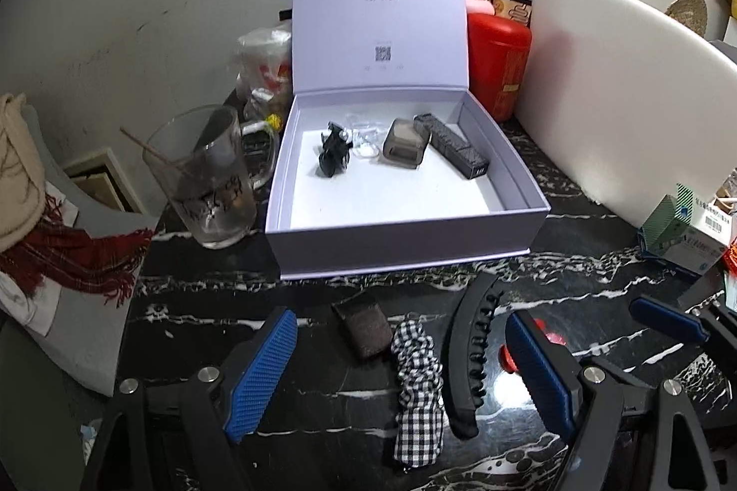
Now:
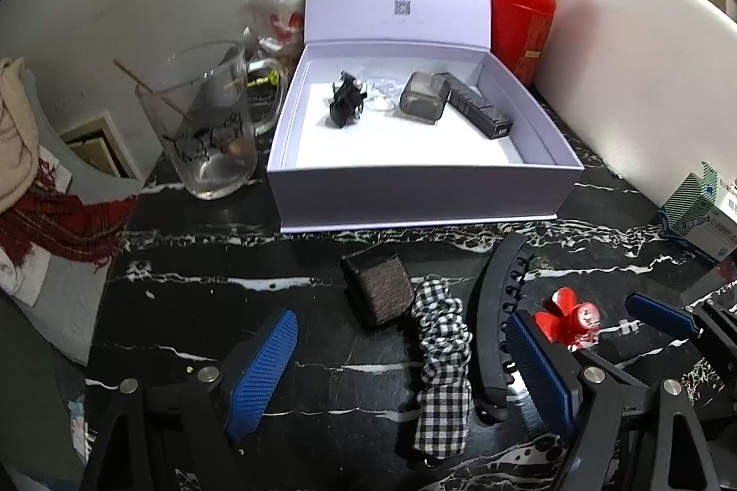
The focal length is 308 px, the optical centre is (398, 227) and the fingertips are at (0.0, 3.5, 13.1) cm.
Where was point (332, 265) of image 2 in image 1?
[326, 307]
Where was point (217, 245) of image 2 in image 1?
[226, 290]
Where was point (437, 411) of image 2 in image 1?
[411, 429]
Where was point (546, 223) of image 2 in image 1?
[519, 258]
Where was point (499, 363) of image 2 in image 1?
[468, 388]
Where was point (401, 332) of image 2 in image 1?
[385, 364]
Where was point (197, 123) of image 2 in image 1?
[200, 183]
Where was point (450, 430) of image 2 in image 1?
[422, 444]
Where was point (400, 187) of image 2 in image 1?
[379, 240]
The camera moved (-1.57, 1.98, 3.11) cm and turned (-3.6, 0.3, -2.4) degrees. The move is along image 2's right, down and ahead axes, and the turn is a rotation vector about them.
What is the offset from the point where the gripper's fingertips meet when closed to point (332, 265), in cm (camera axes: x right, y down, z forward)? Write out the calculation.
Match in image 1: (326, 307)
Lens distortion: too large to triangulate
Depth by eye ≈ 20.1 cm
Right of the camera = (x - centre x) · depth / focal length = (332 - 398) · 20.1 / 308 = -4.3 cm
Down from the camera = (y - centre y) · depth / focal length = (265 - 227) · 20.1 / 308 = 2.5 cm
Offset = (right, down, depth) - fingertips = (-4.3, 2.5, 20.1) - (0.0, 3.5, 13.1) = (-4.3, -1.0, 7.0) cm
Between the fingers? no
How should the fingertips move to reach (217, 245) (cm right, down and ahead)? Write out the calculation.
Match in image 1: (226, 290)
Lens distortion: too large to triangulate
Depth by eye ≈ 20.0 cm
Right of the camera ≈ -13.5 cm
Down from the camera ≈ 1.3 cm
Offset = (right, down, depth) - fingertips = (-13.5, 1.3, 20.0) - (0.0, 3.5, 13.1) = (-13.5, -2.2, 6.9) cm
Between the fingers? no
